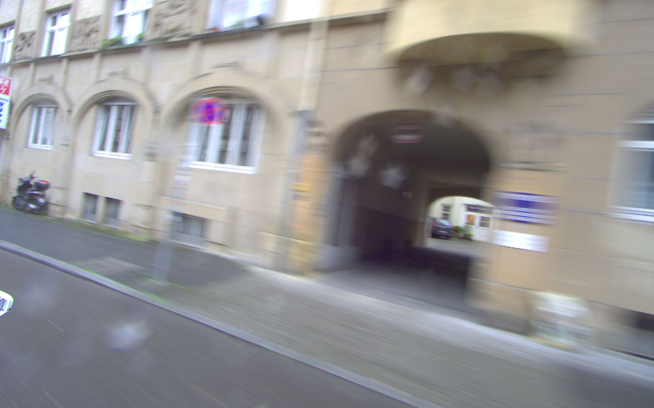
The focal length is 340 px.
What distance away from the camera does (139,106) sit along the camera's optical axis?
9.48 m

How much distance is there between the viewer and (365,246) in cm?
1057

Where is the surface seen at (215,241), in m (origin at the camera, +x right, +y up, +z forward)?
(-2.62, -0.63, 7.79)

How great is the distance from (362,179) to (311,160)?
205cm

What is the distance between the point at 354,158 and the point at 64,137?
9581 mm

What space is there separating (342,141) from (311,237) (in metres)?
2.00

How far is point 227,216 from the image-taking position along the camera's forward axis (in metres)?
7.72

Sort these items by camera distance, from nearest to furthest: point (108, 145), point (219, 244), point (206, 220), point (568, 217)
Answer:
1. point (568, 217)
2. point (219, 244)
3. point (206, 220)
4. point (108, 145)

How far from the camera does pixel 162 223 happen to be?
8680 mm

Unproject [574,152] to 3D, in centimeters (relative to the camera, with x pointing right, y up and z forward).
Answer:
(348, 83, 476)

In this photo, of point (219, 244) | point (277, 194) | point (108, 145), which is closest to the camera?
point (277, 194)

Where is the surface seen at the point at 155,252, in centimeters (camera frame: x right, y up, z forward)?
(-379, -84, 734)

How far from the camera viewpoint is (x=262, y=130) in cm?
753

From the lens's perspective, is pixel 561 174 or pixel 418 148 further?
pixel 418 148

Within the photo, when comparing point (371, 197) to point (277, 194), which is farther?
point (371, 197)

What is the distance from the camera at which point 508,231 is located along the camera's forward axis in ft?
16.2

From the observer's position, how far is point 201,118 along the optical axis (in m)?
5.21

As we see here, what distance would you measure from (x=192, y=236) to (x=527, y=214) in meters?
7.16

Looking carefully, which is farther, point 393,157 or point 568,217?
point 393,157

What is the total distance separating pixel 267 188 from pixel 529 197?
4.91 metres

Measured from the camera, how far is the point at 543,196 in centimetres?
474

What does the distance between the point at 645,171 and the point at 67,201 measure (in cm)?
1434

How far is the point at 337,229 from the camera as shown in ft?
27.6
